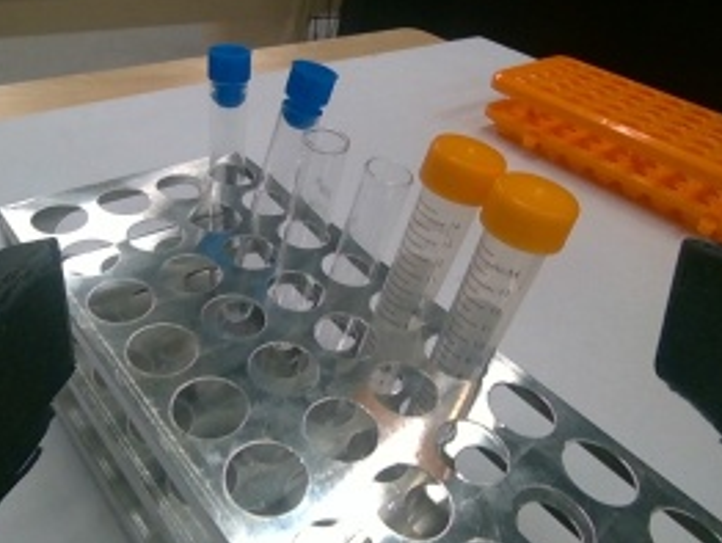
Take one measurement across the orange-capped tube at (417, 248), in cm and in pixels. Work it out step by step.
Real size ≈ 6.1 cm
Edges: (379, 318), (476, 142)
Size in pixels = √((476 − 379)² + (318 − 142)²) = 201 px
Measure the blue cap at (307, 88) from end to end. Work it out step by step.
Real size ≈ 2.2 cm
Edges: (292, 125), (318, 64)
Size in pixels = √((318 − 292)² + (125 − 64)²) = 66 px
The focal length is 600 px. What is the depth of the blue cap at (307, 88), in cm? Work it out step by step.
Depth = focal length × real size ÷ size in pixels = 600 × 2.2 ÷ 66 = 20.0 cm
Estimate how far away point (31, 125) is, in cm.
40.5
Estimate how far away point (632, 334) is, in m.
0.315
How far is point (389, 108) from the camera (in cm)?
51.5
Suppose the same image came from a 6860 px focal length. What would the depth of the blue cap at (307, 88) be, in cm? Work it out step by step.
Depth = focal length × real size ÷ size in pixels = 6860 × 2.2 ÷ 66 = 228.7 cm
